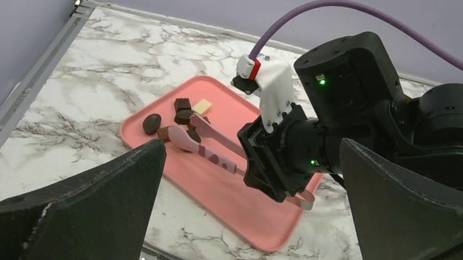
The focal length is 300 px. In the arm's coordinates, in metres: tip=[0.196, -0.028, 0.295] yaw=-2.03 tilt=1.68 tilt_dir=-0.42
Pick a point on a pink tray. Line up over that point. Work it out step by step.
Pink tray: pixel (262, 219)
Where the gripper would land: below the image
Gap right in the image ~ 0.095 m
Gap up in the image ~ 0.105 m
Image right, in the arm's axes = (cos(yaw), sin(yaw)) = (cos(-2.03), sin(-2.03)) = (-0.443, -0.896)
Image up, in the arm's axes = (-sin(yaw), cos(yaw)) = (0.896, -0.443)
Move = gap right * image right + gap up * image up = 0.095 * (-0.443, -0.896) + 0.105 * (0.896, -0.443) = (0.052, -0.132) m
Goal = tip + move = (0.196, -0.028) + (0.052, -0.132) = (0.248, -0.160) m
Length of the move = sqrt(0.052**2 + (-0.132)**2) = 0.142 m
Already lined up (within 0.02 m)? 0.142 >= 0.02, so no
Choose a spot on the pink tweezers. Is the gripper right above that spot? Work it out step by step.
Pink tweezers: pixel (304, 199)
Where the gripper would land: below the image
Gap right in the image ~ 0.131 m
Gap up in the image ~ 0.104 m
Image right, in the arm's axes = (cos(yaw), sin(yaw)) = (cos(-2.03), sin(-2.03)) = (-0.443, -0.896)
Image up, in the arm's axes = (-sin(yaw), cos(yaw)) = (0.896, -0.443)
Move = gap right * image right + gap up * image up = 0.131 * (-0.443, -0.896) + 0.104 * (0.896, -0.443) = (0.035, -0.163) m
Goal = tip + move = (0.196, -0.028) + (0.035, -0.163) = (0.231, -0.191) m
Length of the move = sqrt(0.035**2 + (-0.163)**2) = 0.167 m
Lined up (within 0.02 m)? 0.167 >= 0.02, so no
